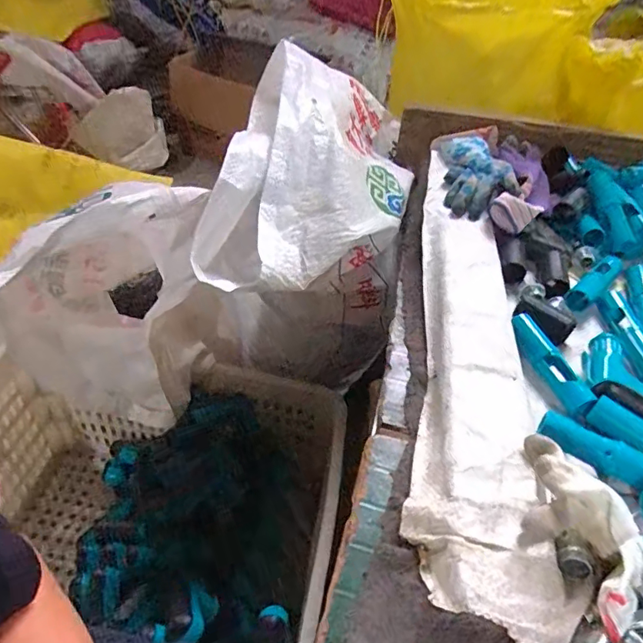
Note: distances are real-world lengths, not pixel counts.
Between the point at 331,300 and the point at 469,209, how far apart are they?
0.23m

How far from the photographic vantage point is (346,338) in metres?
0.81

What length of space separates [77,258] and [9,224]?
700mm

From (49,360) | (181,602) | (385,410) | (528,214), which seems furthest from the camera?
(49,360)

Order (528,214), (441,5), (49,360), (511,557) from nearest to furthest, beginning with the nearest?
(511,557) < (528,214) < (49,360) < (441,5)

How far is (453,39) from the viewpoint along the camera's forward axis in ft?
3.22

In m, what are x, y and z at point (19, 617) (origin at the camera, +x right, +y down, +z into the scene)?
(-0.167, 0.163, 0.272)

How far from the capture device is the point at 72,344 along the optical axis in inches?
30.70

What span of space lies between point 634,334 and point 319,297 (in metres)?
0.41

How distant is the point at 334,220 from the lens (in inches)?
23.69

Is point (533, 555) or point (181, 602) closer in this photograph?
point (533, 555)

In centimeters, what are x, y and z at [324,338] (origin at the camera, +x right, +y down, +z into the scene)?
(0.4, 2.8, 80.6)

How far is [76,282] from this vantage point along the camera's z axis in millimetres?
885

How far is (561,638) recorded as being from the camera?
311 millimetres

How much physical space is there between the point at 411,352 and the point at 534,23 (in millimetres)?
737

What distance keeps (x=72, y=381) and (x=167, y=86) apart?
6.538ft

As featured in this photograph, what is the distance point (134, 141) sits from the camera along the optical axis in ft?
5.70

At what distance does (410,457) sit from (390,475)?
26 mm

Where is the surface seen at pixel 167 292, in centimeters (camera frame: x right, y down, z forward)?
(-23.9, -4.5, 76.4)

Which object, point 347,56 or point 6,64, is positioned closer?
point 6,64

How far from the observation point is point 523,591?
329 mm

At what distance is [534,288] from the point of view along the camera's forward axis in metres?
0.60

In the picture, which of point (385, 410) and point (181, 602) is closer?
point (385, 410)
